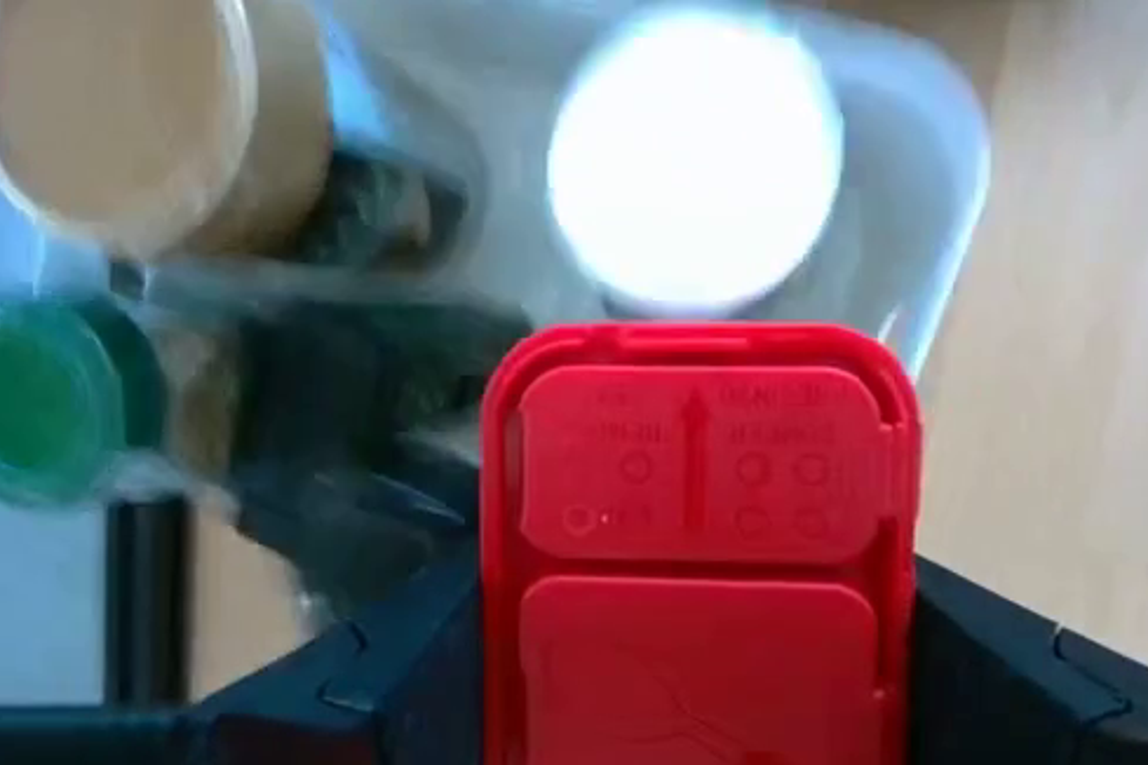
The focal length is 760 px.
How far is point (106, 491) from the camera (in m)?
0.154
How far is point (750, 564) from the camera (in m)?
0.078
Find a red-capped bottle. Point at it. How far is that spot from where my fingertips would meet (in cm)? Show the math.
Where the fingertips would meet: pixel (673, 562), depth ≈ 11.0 cm
Red-capped bottle: pixel (696, 564), depth ≈ 7.8 cm
Ahead = object depth − fingertip depth = 7.8 − 11.0 = -3.2 cm
Right of the fingertips ≈ -0.1 cm
Down from the fingertips ≈ -0.5 cm
Straight-line distance = √(ahead² + right² + down²) = √((-3.2)² + (-0.1)² + (-0.5)²) = 3.2 cm
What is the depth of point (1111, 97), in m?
0.202
